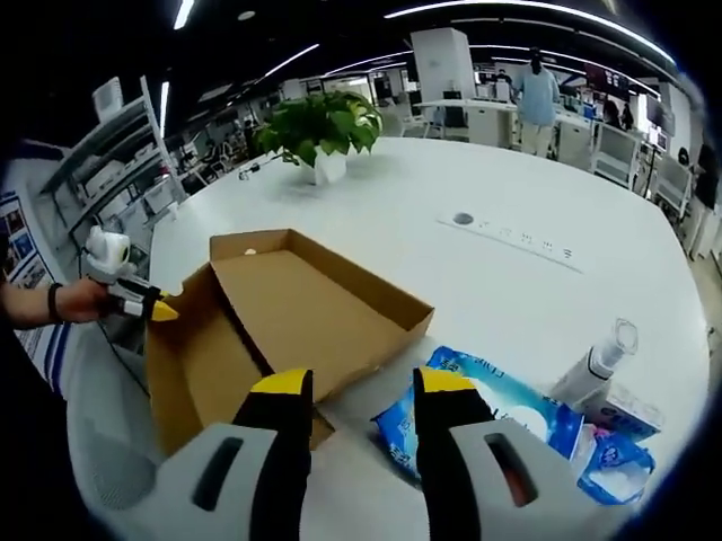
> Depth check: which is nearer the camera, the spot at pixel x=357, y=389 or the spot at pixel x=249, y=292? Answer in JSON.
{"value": "spot at pixel x=357, y=389"}
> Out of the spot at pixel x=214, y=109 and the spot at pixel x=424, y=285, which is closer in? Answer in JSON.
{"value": "spot at pixel x=424, y=285"}
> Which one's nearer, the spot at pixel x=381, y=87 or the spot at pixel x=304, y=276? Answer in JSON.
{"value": "spot at pixel x=304, y=276"}
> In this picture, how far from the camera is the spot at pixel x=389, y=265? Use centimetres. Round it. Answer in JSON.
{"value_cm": 36}
